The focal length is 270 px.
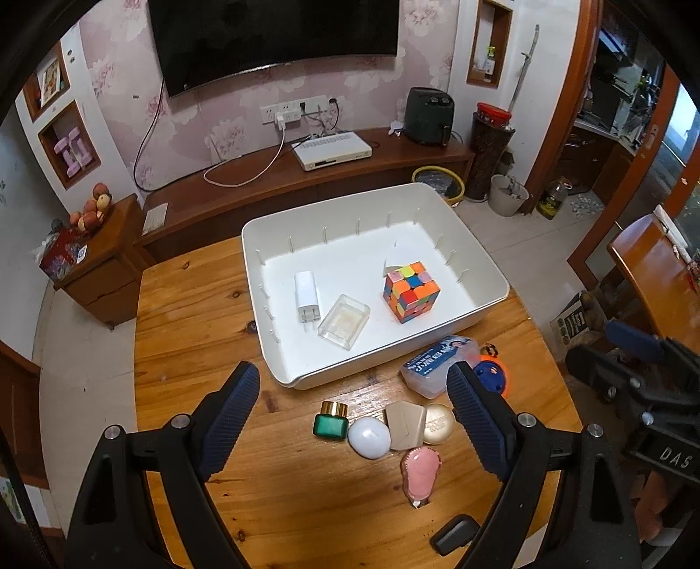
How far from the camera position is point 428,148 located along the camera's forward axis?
1203 millimetres

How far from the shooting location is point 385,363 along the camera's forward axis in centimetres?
34.2

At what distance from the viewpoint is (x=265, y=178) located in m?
1.04

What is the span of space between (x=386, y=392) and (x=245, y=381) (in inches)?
10.15

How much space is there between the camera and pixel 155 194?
105.4 centimetres

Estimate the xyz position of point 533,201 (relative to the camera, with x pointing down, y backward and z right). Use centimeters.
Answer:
(-59.7, -139.7, 119.7)

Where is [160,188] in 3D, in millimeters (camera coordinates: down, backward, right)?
(-548, -1079, -1003)

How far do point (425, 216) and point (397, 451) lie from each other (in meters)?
0.37

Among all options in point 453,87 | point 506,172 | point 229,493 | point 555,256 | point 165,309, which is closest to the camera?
point 229,493

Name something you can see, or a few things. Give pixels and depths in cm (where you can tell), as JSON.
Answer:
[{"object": "television", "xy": [271, 34]}, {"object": "wooden table", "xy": [183, 306], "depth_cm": 38.3}]

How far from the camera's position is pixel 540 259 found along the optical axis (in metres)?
1.29

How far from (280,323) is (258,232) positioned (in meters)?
0.14

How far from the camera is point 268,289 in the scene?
0.40 meters

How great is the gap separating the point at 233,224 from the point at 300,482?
1.07 meters

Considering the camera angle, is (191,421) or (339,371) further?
(339,371)

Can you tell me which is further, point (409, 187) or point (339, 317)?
point (409, 187)

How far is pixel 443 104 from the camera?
40.32 inches

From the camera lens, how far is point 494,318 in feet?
1.24
